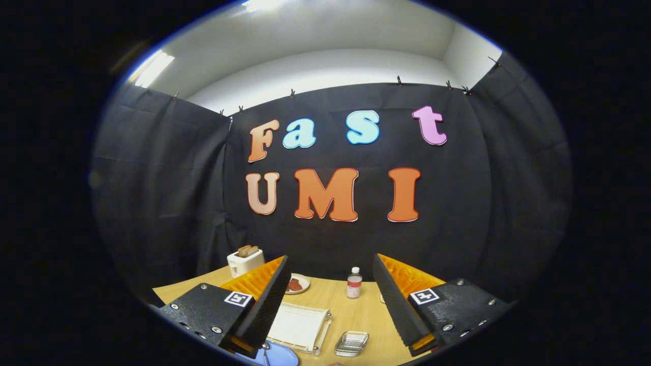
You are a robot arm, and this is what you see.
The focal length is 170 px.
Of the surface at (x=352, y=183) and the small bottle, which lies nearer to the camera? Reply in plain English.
Going with the small bottle.
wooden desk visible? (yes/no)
yes
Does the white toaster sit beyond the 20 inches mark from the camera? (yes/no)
yes
